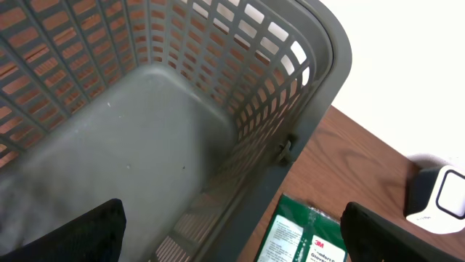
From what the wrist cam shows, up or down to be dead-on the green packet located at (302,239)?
down
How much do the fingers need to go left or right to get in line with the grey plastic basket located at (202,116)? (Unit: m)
left: 0.060 metres
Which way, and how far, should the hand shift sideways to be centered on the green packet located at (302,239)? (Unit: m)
right: 0.117 metres
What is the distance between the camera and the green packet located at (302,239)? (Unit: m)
0.400 metres
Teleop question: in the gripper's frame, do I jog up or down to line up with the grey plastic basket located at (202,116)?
down
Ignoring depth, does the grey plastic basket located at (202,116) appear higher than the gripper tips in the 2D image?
yes
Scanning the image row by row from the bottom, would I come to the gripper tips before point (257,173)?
yes
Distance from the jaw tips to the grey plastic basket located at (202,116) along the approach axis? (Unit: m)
0.340 metres
